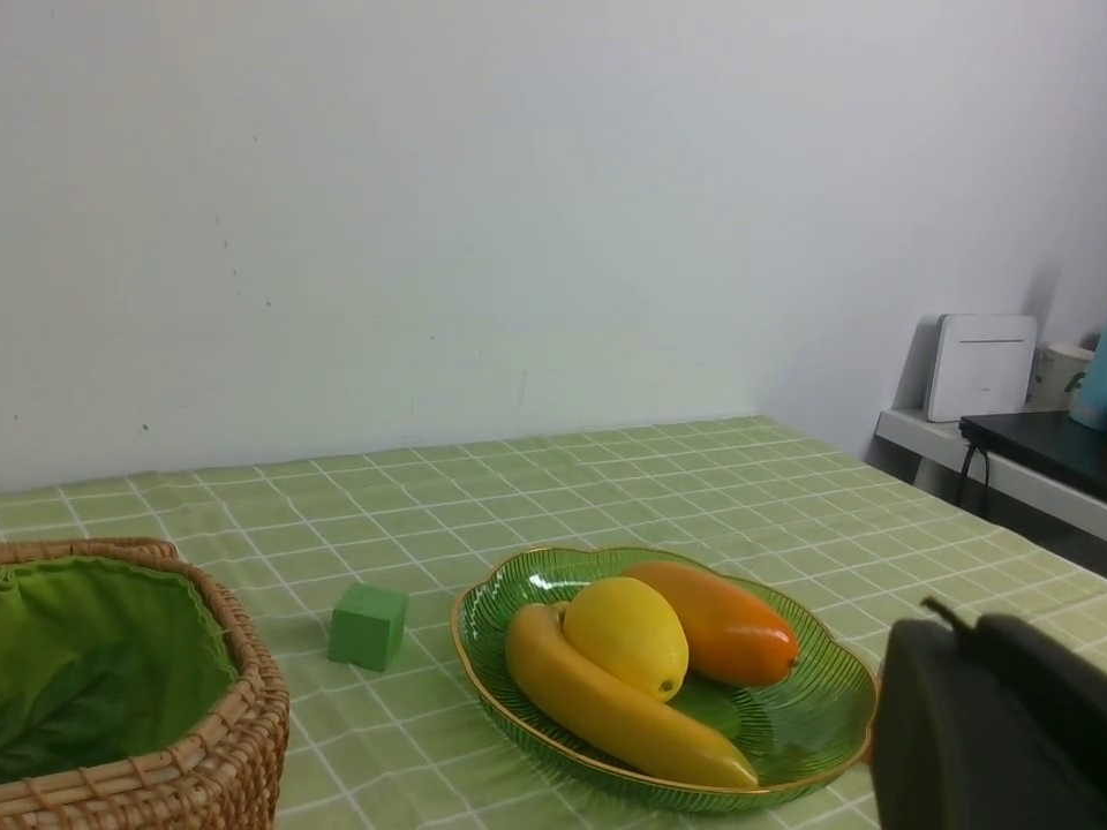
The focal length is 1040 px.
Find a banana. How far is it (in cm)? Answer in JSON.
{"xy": [668, 745], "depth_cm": 51.8}
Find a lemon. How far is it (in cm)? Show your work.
Position in the image: (622, 626)
Edges: (576, 596), (686, 665)
Apparent span = sqrt((686 - 576)**2 + (665 - 596)**2) = 130 px
Real span ~ 7.3 cm
Depth = focal length * real span / apparent span = 1040 * 7.3 / 130 = 58.4 cm
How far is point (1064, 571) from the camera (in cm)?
85.2
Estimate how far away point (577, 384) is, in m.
0.931
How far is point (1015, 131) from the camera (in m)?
1.115
